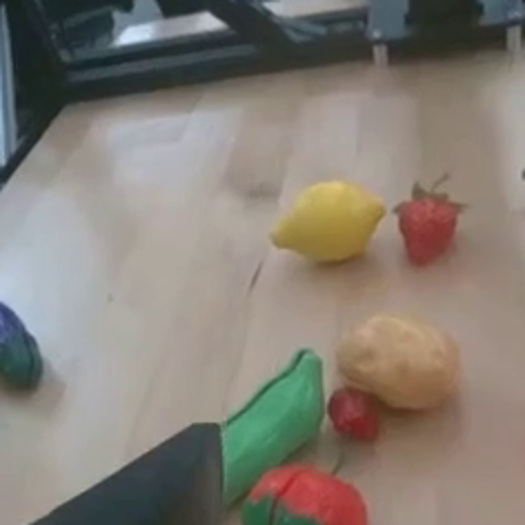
Does the lemon stretch wider than 0.08 m? Reply YES or NO.

NO

I want to know how far the lemon is from the camera.

0.395 m

How far away does the green pea pod sit from the point where this was shot?

0.296 m

